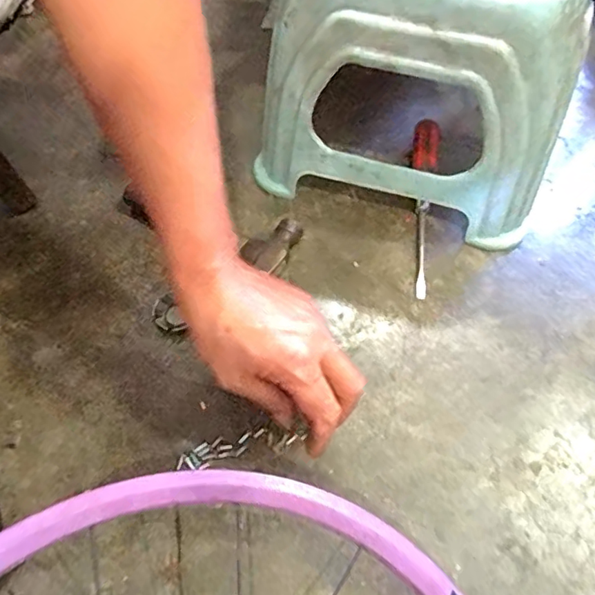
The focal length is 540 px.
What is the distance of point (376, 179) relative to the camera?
1.618 feet

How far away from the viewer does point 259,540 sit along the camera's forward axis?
39.4 centimetres

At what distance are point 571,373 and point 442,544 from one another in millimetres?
185

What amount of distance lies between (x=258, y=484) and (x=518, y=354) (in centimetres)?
26.2

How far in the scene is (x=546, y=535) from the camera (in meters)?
0.396

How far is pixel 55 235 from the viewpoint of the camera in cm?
52.9

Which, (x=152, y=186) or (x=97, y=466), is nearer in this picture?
(x=152, y=186)

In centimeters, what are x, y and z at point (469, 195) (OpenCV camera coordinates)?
(15.3, -9.0, 47.6)

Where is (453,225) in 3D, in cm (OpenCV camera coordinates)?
(15.3, -7.1, 52.7)

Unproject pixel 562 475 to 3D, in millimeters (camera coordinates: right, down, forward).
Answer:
(207, 139, 419)

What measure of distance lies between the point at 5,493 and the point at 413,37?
0.458 metres

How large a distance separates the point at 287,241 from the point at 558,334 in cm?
25.5

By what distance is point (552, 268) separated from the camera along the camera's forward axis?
507 mm

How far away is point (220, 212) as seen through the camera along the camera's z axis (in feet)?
1.133

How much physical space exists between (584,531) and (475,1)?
387 mm

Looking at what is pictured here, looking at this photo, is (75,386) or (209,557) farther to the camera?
(75,386)

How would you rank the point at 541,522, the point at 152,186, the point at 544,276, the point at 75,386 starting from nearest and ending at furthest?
the point at 152,186 < the point at 541,522 < the point at 75,386 < the point at 544,276

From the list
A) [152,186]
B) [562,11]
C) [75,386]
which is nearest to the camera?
[152,186]

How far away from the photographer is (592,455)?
426 mm

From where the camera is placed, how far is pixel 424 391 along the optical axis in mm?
451

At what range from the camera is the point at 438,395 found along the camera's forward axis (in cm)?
45.0

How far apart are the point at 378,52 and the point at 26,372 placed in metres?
0.386

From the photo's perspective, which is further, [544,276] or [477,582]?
[544,276]
